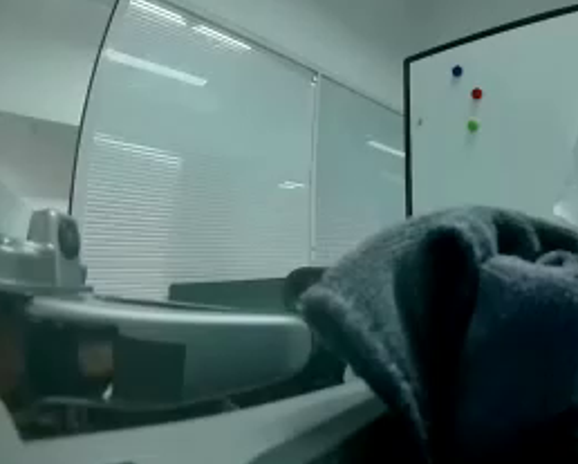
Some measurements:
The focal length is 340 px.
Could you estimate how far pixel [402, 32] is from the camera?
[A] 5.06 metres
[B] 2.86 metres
[B] 2.86 metres

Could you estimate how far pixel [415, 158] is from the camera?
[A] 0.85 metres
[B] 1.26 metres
[A] 0.85 metres

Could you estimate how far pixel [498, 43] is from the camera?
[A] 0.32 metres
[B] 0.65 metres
[B] 0.65 metres

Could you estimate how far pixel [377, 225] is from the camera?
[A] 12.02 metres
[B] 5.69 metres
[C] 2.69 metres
[C] 2.69 metres

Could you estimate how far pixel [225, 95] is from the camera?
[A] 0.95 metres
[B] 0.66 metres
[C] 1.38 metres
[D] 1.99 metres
[D] 1.99 metres

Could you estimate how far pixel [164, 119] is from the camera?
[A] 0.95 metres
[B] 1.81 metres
[B] 1.81 metres

